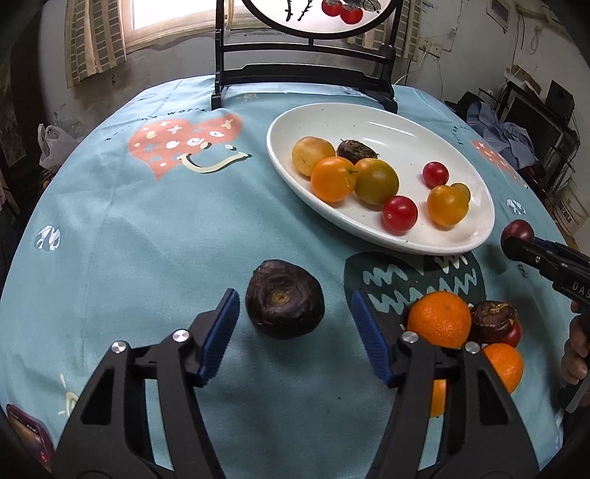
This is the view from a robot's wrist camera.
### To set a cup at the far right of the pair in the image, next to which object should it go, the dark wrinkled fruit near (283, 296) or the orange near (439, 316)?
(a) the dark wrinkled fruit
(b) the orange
(b) the orange

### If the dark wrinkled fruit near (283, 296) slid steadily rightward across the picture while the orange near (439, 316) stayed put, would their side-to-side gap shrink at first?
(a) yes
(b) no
(a) yes

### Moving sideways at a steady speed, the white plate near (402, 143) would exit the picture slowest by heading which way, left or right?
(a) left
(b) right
(a) left

